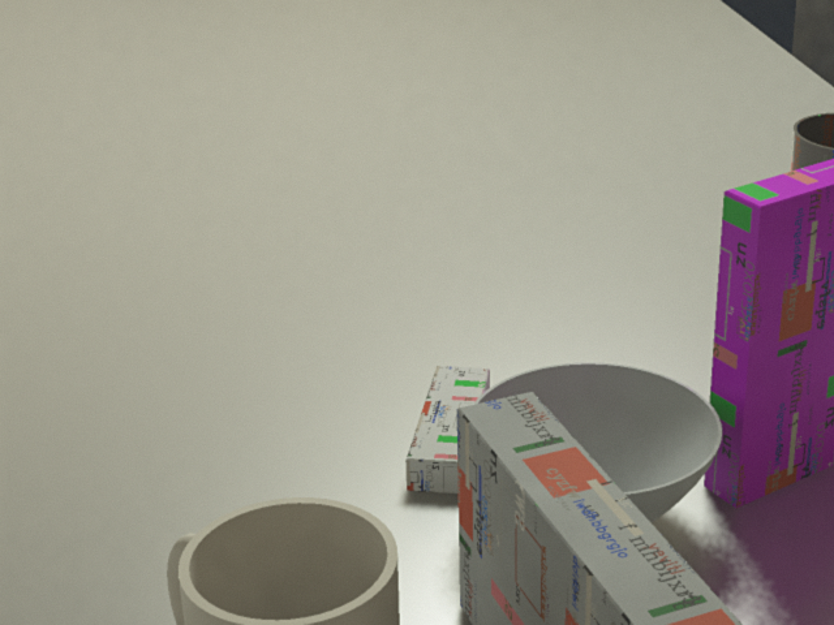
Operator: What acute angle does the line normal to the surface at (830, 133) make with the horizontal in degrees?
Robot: 1°
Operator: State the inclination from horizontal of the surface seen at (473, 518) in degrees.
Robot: 90°
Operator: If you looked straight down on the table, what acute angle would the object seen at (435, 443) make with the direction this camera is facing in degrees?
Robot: 11°
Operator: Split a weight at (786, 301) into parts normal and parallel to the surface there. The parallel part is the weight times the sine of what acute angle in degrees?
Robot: 90°
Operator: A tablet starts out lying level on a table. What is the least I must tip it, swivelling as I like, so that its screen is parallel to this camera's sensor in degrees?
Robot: 63°
